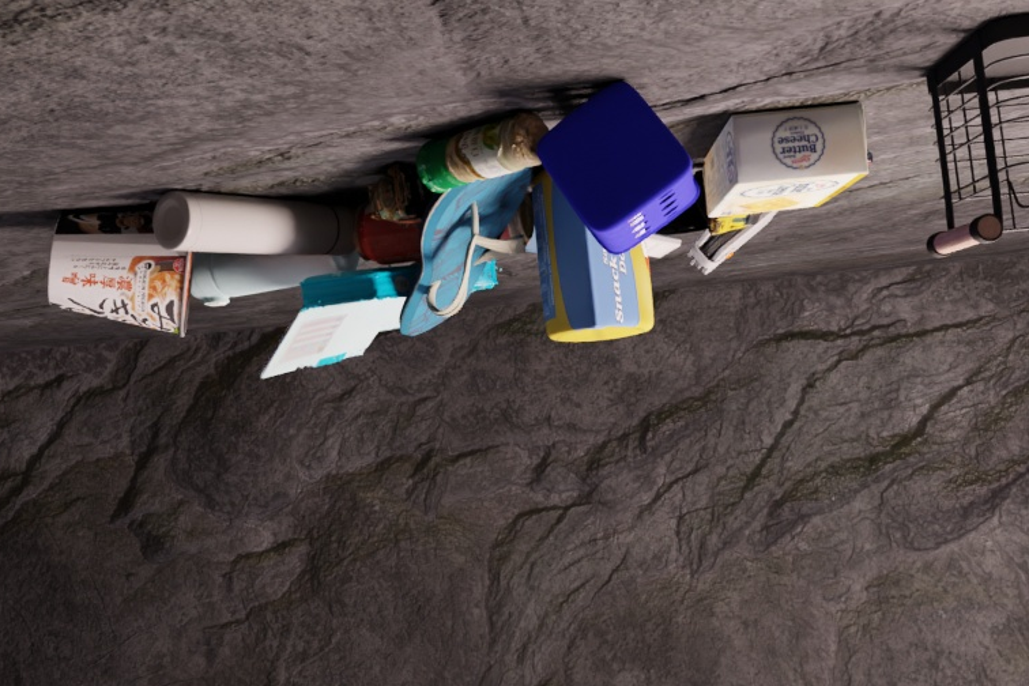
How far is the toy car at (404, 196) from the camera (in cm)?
109.1
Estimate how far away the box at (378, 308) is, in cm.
125.9
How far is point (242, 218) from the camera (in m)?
1.145
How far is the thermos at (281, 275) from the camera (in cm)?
138.7
